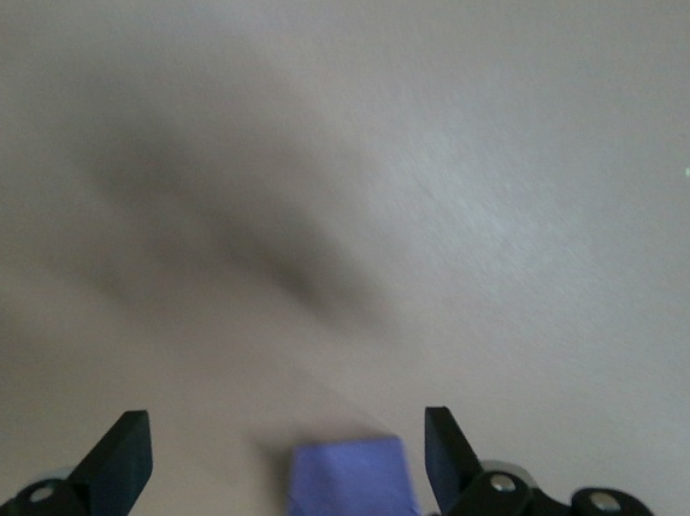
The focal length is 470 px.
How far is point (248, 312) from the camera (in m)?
0.238
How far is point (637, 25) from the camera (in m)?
0.206
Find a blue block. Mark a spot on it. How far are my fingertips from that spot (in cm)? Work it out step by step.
Where the fingertips would meet: at (288, 414), depth: about 16.4 cm
Blue block: at (353, 486), depth: about 21.0 cm
Ahead = object depth - fingertip depth = 21.0 - 16.4 = 4.6 cm
Right of the fingertips: about 2.6 cm
Down from the fingertips: about 5.0 cm
Total distance = sqrt(ahead^2 + right^2 + down^2) = sqrt(4.6^2 + 2.6^2 + 5.0^2) = 7.3 cm
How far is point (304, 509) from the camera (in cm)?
20.3
